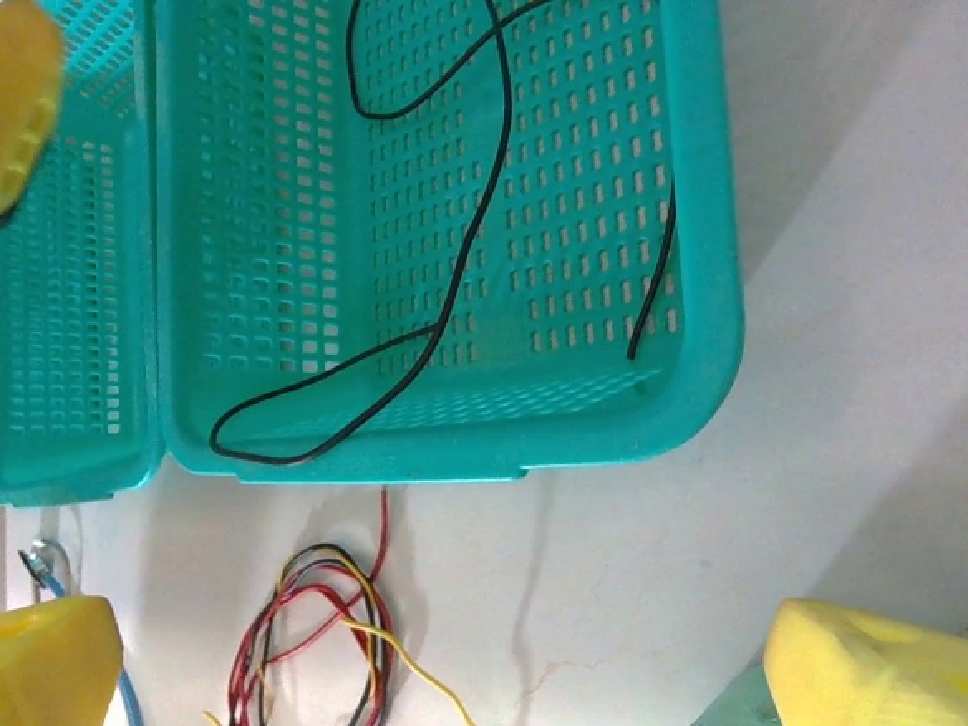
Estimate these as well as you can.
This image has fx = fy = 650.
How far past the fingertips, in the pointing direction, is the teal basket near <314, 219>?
30.2 centimeters

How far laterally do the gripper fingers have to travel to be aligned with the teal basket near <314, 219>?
7.2 centimeters to the left

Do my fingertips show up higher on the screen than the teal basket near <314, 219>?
no

